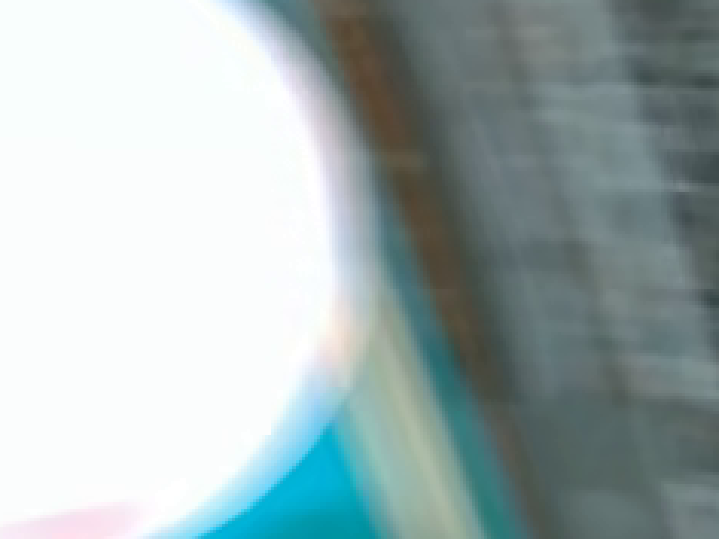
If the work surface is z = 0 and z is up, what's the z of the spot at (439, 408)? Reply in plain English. It's 0.000 metres up.
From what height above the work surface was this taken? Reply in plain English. It's 0.330 metres up.
